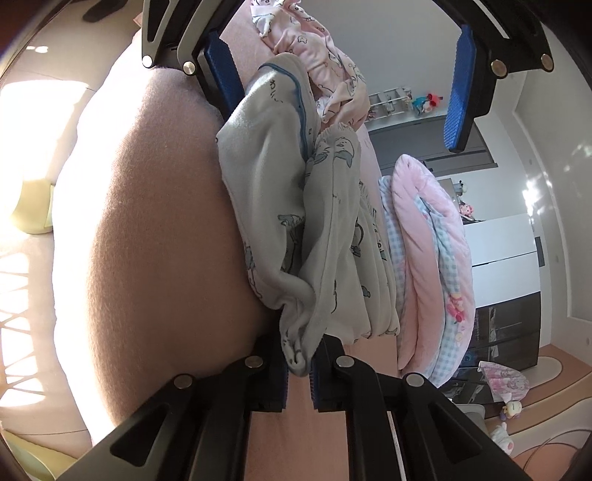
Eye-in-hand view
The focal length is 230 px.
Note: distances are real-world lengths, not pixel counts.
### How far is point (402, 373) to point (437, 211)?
roughly 650 mm

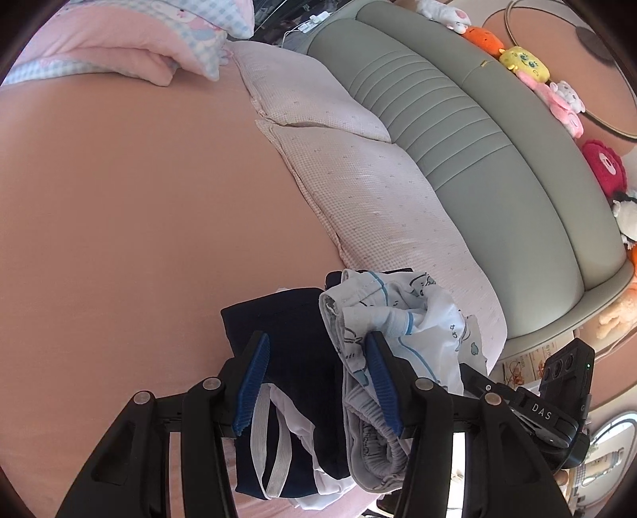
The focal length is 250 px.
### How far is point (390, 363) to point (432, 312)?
roughly 48 mm

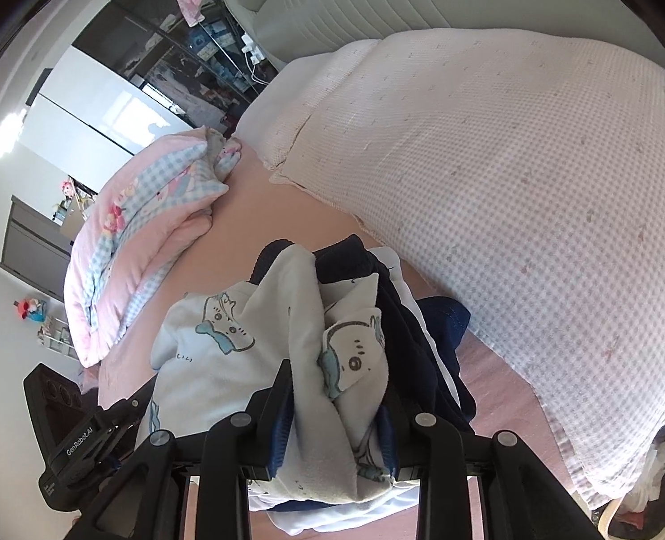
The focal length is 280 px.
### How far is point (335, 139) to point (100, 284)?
roughly 899 mm

